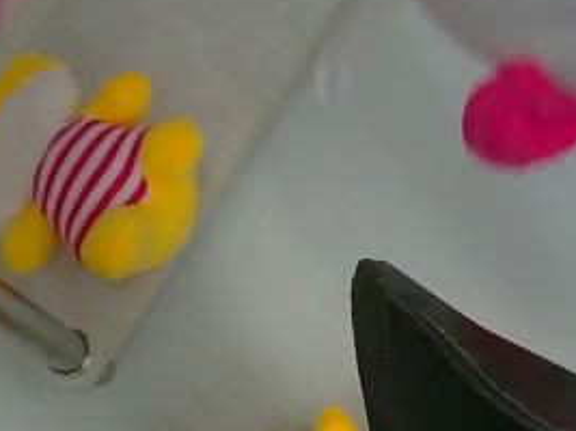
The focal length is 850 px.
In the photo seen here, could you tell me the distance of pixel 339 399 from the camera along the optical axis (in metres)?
0.553

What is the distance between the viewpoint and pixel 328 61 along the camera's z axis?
63.2 centimetres

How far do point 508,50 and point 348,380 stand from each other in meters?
0.399

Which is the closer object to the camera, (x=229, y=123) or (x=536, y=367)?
(x=536, y=367)

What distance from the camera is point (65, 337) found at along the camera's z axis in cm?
46.5

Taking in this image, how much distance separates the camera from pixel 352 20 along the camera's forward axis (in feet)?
2.107

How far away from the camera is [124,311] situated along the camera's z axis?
0.513 m

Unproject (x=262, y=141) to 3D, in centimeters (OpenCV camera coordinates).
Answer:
(-2.0, -5.4, 61.3)

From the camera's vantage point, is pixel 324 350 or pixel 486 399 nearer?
pixel 486 399

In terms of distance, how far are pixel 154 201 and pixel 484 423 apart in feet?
1.298

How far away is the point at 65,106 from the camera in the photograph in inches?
19.50

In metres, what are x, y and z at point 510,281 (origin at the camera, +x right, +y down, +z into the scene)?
(0.141, 0.042, 0.573)

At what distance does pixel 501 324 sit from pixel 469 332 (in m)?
0.471

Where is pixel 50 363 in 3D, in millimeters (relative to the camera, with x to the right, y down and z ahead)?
(-138, 86, 479)

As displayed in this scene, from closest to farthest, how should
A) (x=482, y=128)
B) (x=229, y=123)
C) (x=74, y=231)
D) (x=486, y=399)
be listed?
(x=486, y=399), (x=482, y=128), (x=74, y=231), (x=229, y=123)

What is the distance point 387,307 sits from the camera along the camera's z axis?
0.422 feet

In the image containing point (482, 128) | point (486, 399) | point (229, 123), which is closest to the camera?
point (486, 399)

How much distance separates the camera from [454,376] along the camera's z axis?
9.9 centimetres

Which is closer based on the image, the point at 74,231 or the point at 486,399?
the point at 486,399

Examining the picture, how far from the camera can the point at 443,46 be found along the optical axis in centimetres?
63.3

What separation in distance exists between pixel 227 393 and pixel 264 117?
183 millimetres

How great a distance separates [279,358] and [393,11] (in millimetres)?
273

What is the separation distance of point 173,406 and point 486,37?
16.62 inches
